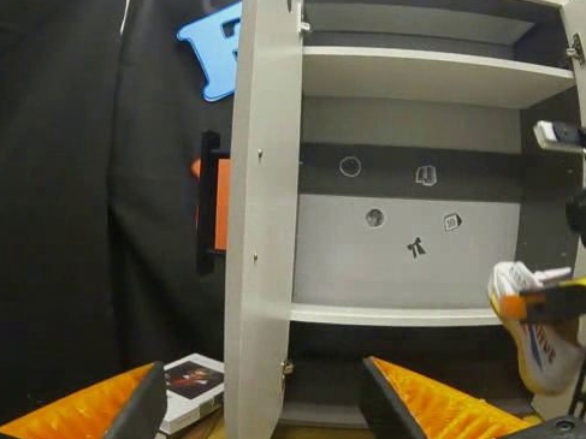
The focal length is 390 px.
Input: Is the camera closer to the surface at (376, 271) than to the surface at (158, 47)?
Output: yes
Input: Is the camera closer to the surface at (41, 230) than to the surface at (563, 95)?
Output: no
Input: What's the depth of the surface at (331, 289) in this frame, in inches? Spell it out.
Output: twenty-eight inches
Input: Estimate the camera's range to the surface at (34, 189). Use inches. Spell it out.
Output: thirty-one inches
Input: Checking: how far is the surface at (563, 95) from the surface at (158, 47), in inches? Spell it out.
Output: thirty-seven inches
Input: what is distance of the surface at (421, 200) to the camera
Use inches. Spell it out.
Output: twenty-seven inches
